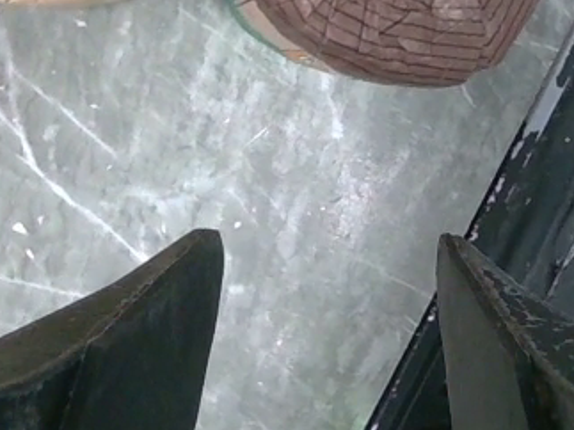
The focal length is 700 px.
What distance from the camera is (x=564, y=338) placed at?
0.308 feet

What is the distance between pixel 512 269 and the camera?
39.1 cm

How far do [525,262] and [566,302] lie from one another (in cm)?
3.7

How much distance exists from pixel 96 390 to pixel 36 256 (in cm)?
27.7

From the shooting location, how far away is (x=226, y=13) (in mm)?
333

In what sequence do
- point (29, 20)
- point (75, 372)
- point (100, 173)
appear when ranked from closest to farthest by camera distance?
point (75, 372)
point (29, 20)
point (100, 173)

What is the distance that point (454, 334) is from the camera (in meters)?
0.130

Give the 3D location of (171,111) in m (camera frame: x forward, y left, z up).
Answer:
(0.341, 0.055, 0.051)

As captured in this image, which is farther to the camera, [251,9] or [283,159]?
[283,159]

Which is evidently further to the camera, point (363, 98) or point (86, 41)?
point (363, 98)

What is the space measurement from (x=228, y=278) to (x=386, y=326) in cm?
9.3

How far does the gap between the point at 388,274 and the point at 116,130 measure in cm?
16.1

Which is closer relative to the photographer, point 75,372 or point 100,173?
point 75,372

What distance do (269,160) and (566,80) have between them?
171 millimetres

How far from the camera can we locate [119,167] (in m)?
0.344

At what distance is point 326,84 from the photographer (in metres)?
0.350

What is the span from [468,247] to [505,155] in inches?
10.05

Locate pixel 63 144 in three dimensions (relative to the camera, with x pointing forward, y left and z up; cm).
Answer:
(33.7, 10.4, 3.4)

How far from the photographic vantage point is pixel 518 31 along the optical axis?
23.8 centimetres

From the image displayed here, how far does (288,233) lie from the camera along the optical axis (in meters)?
0.366

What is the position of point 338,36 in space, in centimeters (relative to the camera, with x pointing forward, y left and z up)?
(22.3, -1.7, 5.8)

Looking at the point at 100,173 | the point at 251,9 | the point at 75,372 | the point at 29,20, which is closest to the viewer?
the point at 75,372

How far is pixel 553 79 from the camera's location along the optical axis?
37.0 cm
